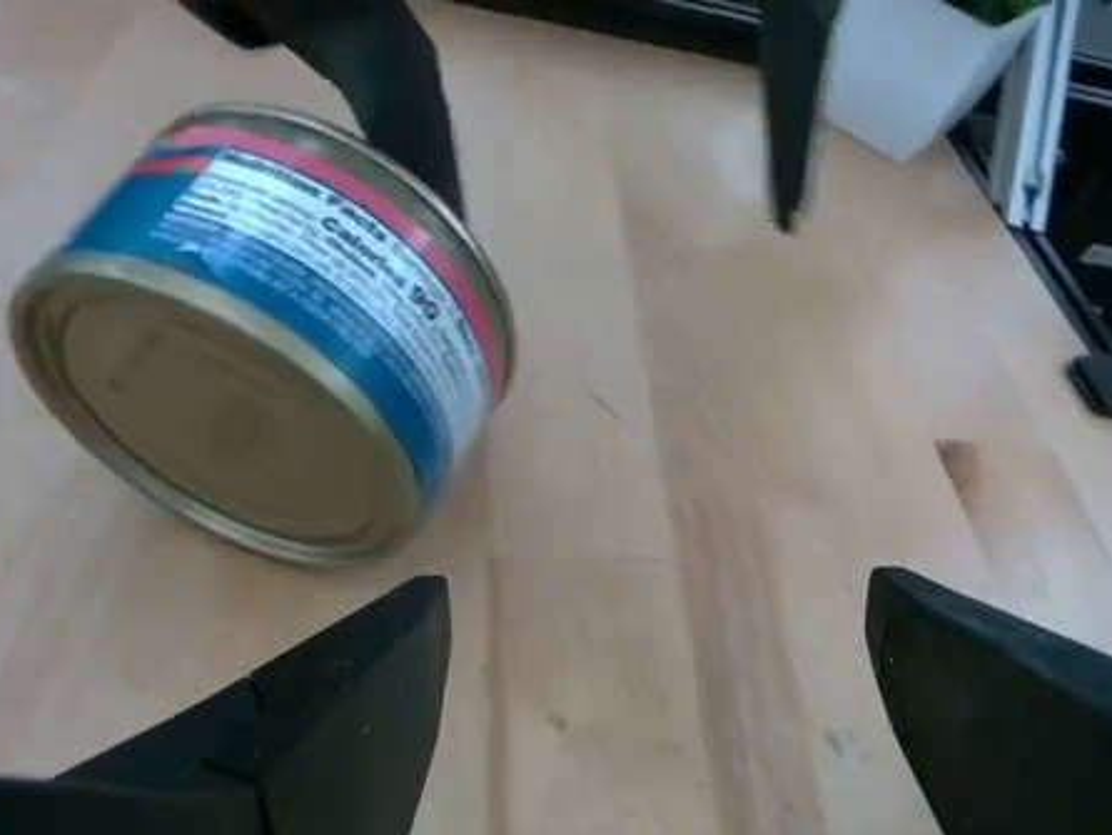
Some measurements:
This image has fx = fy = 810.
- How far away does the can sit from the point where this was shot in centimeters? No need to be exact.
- 12 cm
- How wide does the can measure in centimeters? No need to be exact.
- 7 cm
